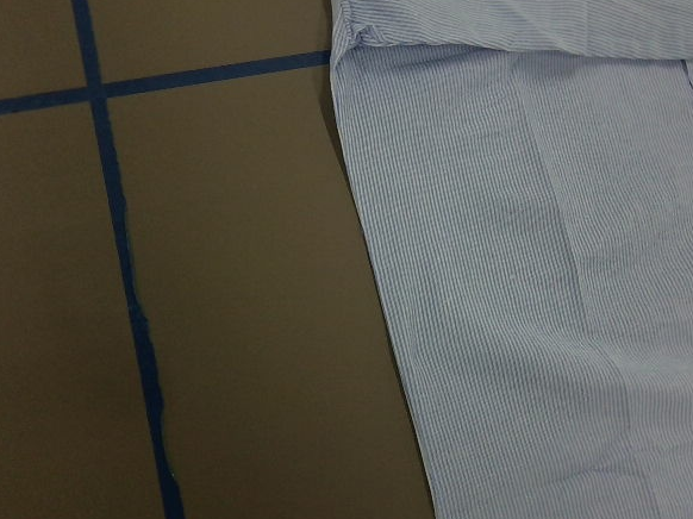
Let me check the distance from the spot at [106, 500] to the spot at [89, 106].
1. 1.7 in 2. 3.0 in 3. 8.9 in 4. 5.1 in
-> 3
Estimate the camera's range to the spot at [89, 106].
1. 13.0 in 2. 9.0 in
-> 1
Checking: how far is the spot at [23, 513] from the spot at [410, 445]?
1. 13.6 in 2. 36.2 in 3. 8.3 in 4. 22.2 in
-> 3
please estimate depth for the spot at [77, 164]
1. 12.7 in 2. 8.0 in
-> 1
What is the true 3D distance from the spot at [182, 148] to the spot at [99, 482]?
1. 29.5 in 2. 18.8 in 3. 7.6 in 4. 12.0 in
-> 3
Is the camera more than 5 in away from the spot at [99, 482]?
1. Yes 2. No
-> 1
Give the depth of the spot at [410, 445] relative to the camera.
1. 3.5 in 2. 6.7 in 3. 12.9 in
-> 3
